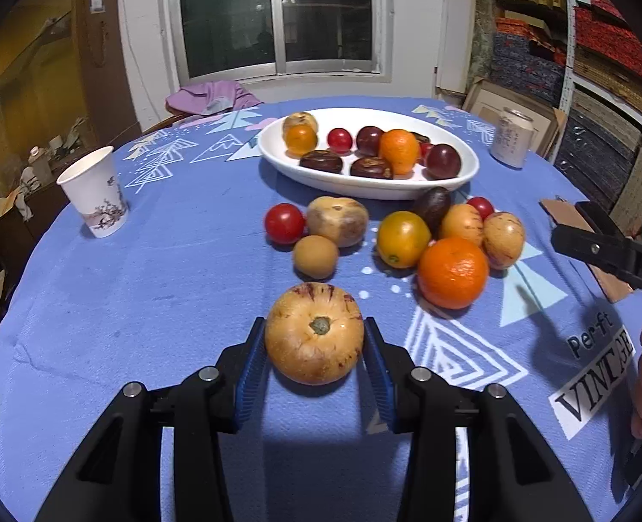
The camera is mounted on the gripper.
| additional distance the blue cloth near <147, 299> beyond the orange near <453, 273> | 2.6 centimeters |
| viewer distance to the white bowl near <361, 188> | 19.7 centimeters |
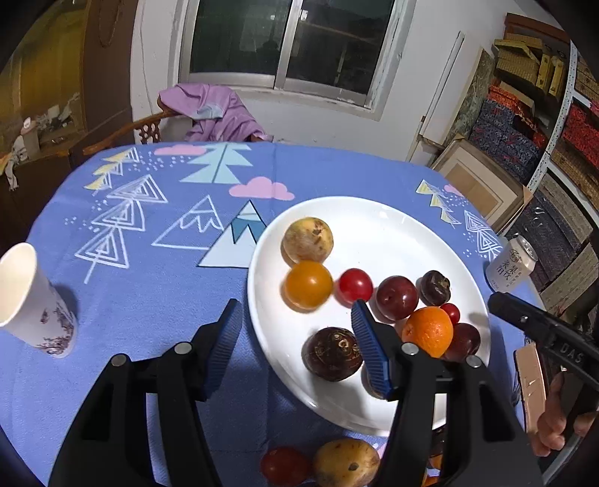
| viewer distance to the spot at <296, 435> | 12.2 centimeters |
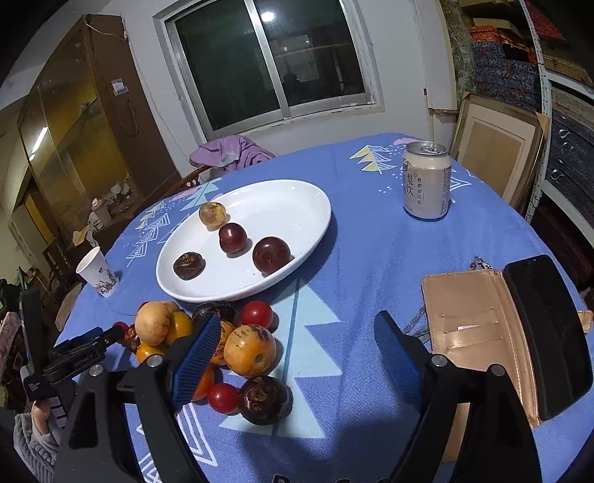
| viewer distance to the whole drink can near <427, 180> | 22.3 centimeters |
